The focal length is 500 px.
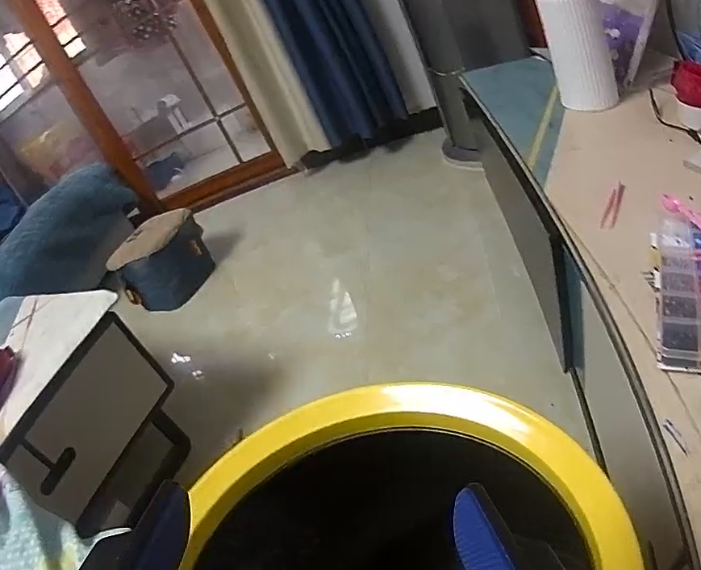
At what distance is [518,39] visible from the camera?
4.680 ft

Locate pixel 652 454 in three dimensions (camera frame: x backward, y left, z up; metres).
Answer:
(-0.302, -0.227, -0.115)

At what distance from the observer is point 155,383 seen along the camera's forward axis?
0.96m

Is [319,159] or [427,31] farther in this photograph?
[319,159]

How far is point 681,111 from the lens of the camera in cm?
55.7

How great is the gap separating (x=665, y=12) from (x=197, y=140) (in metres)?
2.12

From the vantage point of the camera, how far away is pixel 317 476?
0.30 m

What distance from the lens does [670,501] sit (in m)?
0.25

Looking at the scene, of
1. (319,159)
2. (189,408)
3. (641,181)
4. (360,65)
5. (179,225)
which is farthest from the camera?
(319,159)

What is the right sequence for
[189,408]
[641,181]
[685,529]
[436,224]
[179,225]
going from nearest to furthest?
[685,529]
[641,181]
[189,408]
[436,224]
[179,225]

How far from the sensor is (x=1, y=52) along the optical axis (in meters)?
1.91

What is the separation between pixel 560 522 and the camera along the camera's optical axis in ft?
0.71

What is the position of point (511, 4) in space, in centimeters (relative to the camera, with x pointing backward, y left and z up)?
(-135.9, -51.7, 92.5)

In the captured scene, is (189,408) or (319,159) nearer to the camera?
(189,408)

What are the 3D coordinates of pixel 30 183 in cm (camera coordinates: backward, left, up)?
(-234.8, 177.9, 65.1)

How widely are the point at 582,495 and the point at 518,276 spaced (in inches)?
38.15

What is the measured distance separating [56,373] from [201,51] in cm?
178.3

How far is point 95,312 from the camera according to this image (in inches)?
32.35

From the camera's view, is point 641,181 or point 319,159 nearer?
point 641,181

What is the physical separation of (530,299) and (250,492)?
0.89m

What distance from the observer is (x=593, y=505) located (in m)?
0.19

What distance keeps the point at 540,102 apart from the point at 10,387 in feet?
3.47

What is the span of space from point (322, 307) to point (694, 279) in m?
1.03
